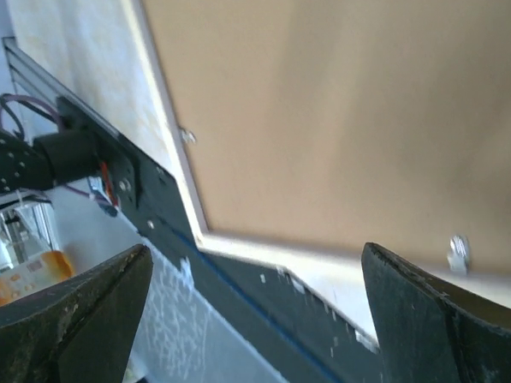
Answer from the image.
From the tips of the fingers, how far forward along the approach axis is the plain brown backing board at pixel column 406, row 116? Answer in a sentence.
For the fingertips to be even with the plain brown backing board, the arm must advance 6.6 centimeters.
Does the hand's line of travel pass the plain brown backing board at a distance of 5 centimeters or less?
Nope
